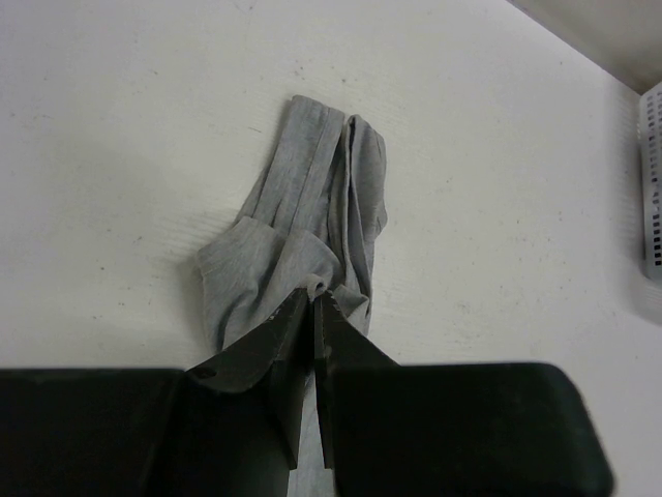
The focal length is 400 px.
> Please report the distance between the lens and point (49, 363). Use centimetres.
22.4 centimetres
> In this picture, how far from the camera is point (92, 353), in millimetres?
235 millimetres
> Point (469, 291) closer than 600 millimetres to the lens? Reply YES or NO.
YES
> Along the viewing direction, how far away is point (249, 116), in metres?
0.300 metres
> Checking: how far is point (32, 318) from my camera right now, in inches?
8.8 inches
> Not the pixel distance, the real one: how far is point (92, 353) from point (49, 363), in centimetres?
2.2 centimetres
